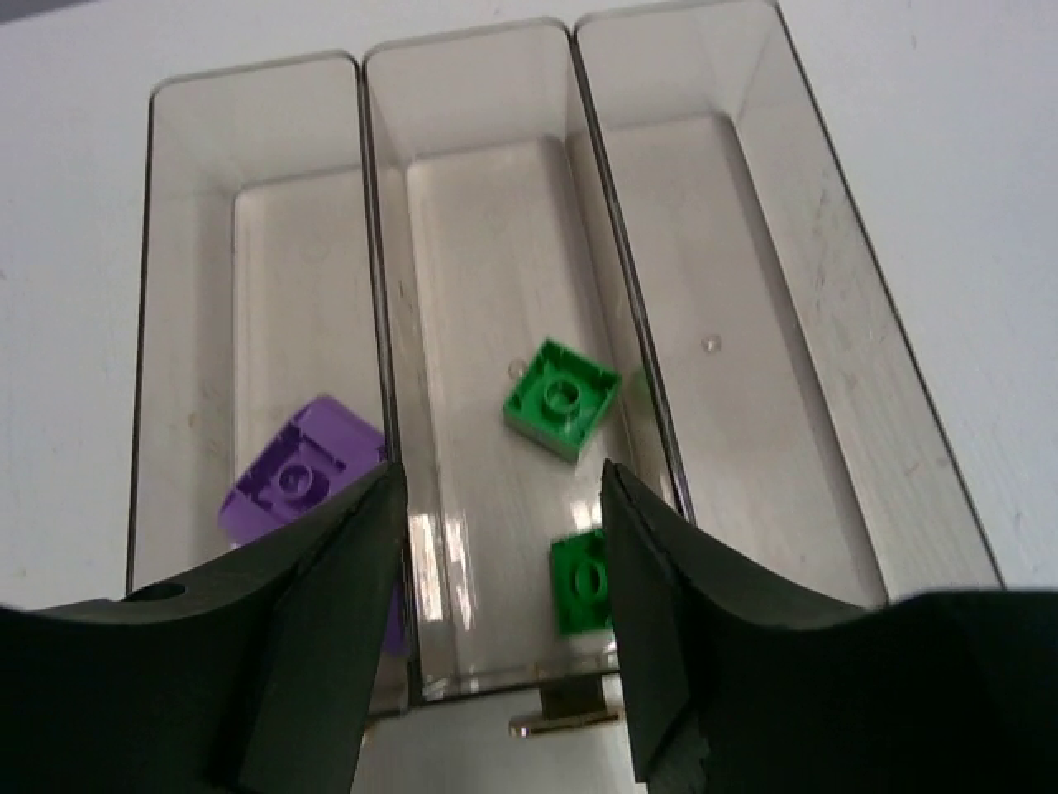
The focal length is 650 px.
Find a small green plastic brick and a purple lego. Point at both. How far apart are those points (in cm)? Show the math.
Small green plastic brick: at (564, 396), depth ≈ 24.0 cm
Purple lego: at (324, 447), depth ≈ 22.5 cm
Difference in the image plane ≈ 8.6 cm
Depth difference = 24.0 − 22.5 = 1.5 cm
Straight-line distance = √(difference in the image plane² + depth difference²) = √(8.6² + 1.5²) = 8.7 cm
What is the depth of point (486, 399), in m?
0.256
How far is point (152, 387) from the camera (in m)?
0.213
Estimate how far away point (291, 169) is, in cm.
29.1
